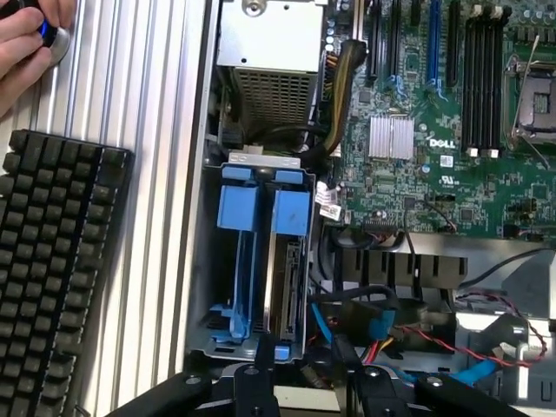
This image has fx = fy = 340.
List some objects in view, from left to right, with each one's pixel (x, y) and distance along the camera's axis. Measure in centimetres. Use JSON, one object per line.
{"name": "black keyboard", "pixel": [62, 200], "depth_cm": 33.2}
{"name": "silver heat sink", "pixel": [272, 54], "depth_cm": 20.4}
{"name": "silver heat sink", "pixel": [392, 137], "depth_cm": 33.5}
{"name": "green motherboard", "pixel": [408, 146], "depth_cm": 33.3}

